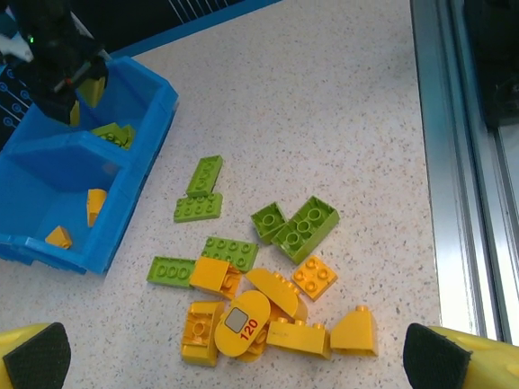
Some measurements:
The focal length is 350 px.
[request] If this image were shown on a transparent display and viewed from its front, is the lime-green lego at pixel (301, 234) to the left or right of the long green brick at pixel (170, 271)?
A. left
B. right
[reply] B
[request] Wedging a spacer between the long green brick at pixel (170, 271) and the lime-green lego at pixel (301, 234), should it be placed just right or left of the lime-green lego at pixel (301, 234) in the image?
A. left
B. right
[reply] A
